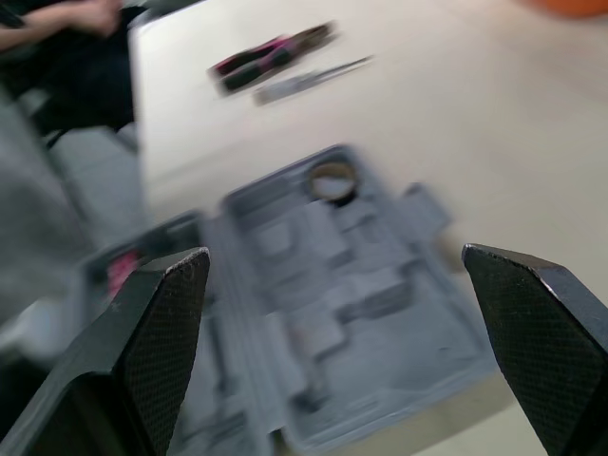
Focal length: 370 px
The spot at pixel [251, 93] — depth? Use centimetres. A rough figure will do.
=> Around 42 centimetres.
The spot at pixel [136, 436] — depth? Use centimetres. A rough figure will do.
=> Around 6 centimetres.
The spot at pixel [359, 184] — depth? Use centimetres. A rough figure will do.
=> Around 29 centimetres.
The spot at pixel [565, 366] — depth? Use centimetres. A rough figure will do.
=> Around 6 centimetres.
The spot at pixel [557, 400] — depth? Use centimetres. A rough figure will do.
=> Around 7 centimetres.
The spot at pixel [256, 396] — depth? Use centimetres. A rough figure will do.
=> Around 20 centimetres.
